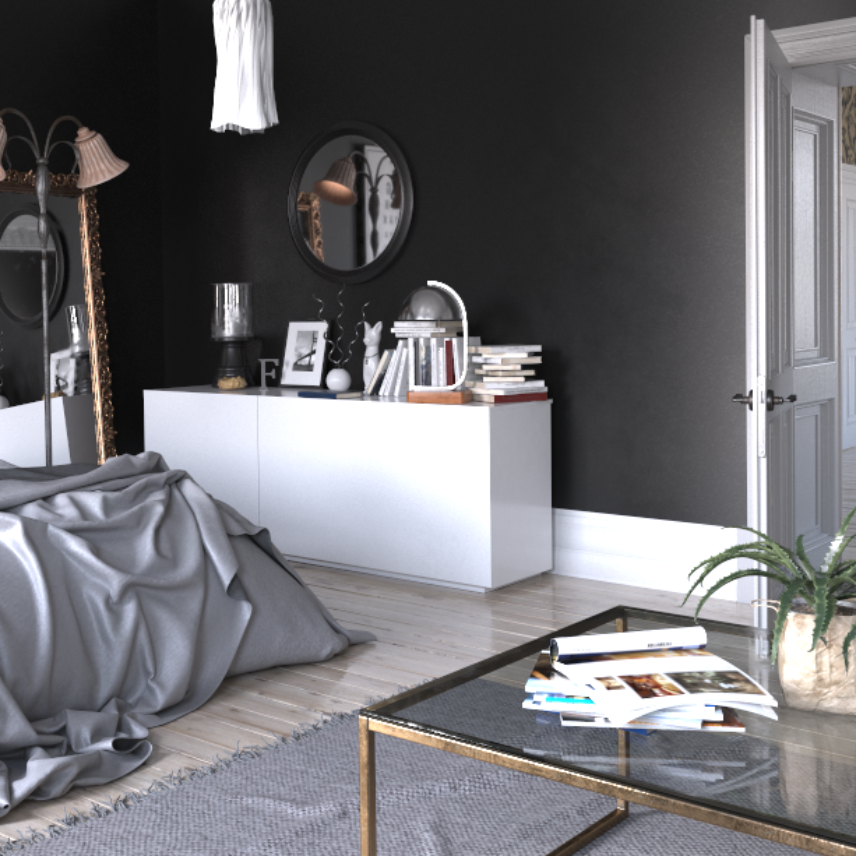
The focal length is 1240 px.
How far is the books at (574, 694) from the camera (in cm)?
238.8
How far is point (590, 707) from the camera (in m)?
2.375
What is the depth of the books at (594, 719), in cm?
237.4
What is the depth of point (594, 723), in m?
2.383
